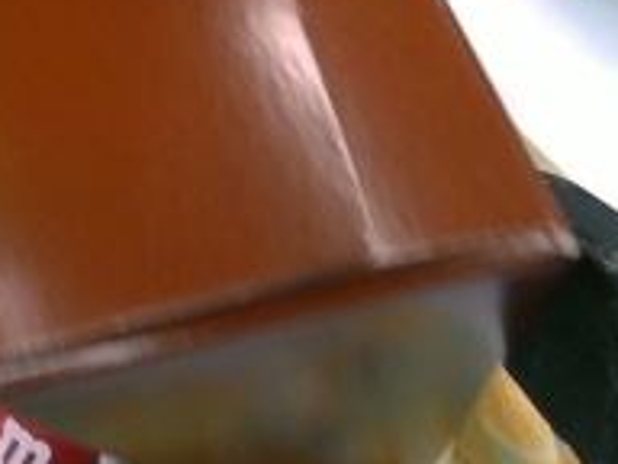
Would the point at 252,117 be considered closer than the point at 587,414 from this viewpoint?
Yes

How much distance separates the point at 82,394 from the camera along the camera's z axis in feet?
0.197

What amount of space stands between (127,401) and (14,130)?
2.8cm

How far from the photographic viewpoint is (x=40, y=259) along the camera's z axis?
5.9 cm

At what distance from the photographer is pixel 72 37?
6.9cm

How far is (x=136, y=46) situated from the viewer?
68 millimetres

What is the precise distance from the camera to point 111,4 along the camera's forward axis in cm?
7.1

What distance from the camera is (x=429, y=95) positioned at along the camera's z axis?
65 mm

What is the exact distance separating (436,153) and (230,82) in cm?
2.0

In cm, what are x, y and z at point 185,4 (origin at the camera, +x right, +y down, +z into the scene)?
(-1.3, -2.4, 7.0)

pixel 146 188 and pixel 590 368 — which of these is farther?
pixel 590 368

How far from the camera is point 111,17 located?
7.0 cm

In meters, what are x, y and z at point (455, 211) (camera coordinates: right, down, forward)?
(0.012, -0.002, 0.061)

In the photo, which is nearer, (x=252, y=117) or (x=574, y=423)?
(x=252, y=117)

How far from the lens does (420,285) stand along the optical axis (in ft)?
0.217

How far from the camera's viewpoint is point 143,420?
7.1 cm

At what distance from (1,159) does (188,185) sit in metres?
0.019

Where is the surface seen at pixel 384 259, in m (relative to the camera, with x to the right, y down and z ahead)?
(0.007, 0.002, 0.066)

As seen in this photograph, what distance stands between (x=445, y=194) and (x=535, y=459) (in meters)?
0.129
